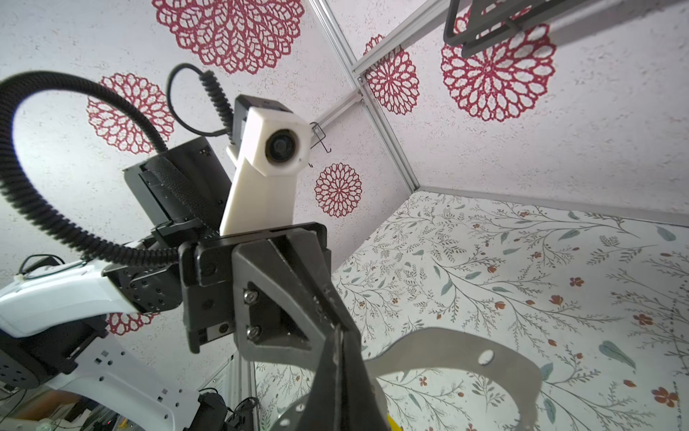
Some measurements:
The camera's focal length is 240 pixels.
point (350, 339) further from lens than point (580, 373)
no
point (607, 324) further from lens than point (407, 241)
no
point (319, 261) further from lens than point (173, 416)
no
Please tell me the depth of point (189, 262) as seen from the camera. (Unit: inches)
5.3 inches
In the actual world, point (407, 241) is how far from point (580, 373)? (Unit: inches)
15.7 inches
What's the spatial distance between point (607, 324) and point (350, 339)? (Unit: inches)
16.2 inches
